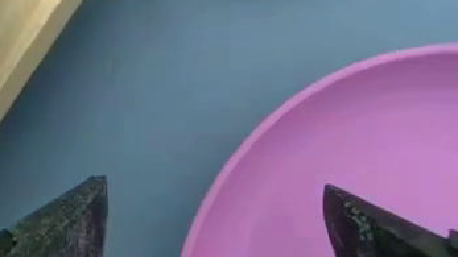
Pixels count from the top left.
**The gripper should line up with the pink plate at [440, 128]; which way should it move sideways?**
Right

**Is the gripper's fingertip position past the pink plate at [440, 128] after moving 0.8 inches forward?**
No

